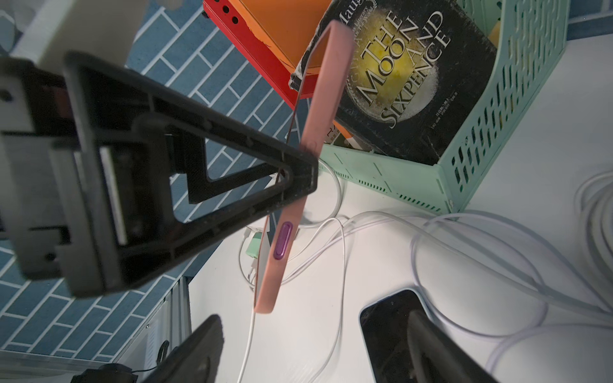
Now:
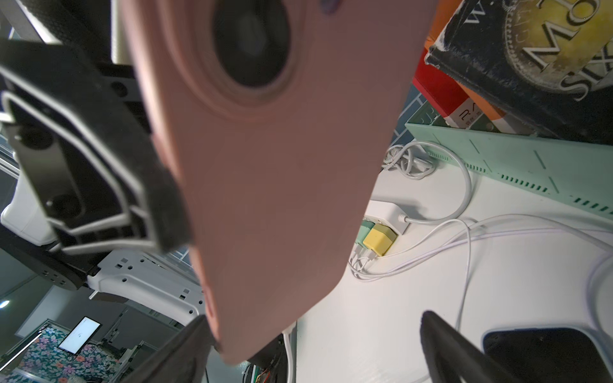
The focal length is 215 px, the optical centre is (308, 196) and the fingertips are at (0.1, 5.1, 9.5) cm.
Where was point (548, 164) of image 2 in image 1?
[382, 172]
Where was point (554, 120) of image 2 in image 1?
[380, 141]
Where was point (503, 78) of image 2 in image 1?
[348, 108]
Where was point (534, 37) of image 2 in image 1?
[362, 79]
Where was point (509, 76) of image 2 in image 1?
[351, 107]
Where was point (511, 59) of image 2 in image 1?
[350, 94]
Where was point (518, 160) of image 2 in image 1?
[365, 169]
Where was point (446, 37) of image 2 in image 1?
[302, 68]
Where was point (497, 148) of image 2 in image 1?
[352, 160]
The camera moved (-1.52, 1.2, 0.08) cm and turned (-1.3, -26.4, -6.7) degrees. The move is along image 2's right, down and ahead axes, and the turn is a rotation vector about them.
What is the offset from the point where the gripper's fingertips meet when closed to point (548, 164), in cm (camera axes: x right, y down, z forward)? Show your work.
Match in image 1: (382, 172)
Lens distortion: small
Without the rotation = (382, 172) rotated by (1.3, 26.4, 6.7) degrees = (530, 177)
Shift in x = 530 - 548 = -18 px
Pixels from centre = 530 - 308 = 222 px
Depth = (focal length × move right - pixels from centre × move ahead) / shift = (215 × (-1.52) - 222 × 0.08) / (-18) = (-326.8 - 17.76) / (-18) = -344.56 / (-18) = 19.1 cm
Right of the camera = (x - centre x) × depth / focal length = (548 - 308) × 19.1 / 215 = 21.3 cm
Down from the camera = (y - centre y) × depth / focal length = (164 - 196) × 19.1 / 215 = -2.8 cm
Offset = (right, down, depth) - fingertips = (21.3, -2.8, 19.1) - (0.1, 5.1, 9.5) = (21.2, -7.9, 9.6) cm
Between the fingers? no
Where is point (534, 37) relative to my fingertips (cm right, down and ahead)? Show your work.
Match in image 1: (362, 79)
Lens distortion: small
Without the rotation = (362, 79) rotated by (1.3, 26.4, 6.7) degrees = (514, 52)
Shift in x = 514 - 534 = -20 px
Pixels from centre = 514 - 308 = 206 px
Depth = (focal length × move right - pixels from centre × move ahead) / shift = (215 × (-1.52) - 206 × 0.08) / (-20) = (-326.8 - 16.48) / (-20) = -343.28 / (-20) = 17.2 cm
Right of the camera ≈ 18.1 cm
Down from the camera ≈ -12.0 cm
Offset = (right, down, depth) - fingertips = (18.1, -12.0, 17.2) - (0.1, 5.1, 9.5) = (18.0, -17.1, 7.7) cm
Between the fingers? no
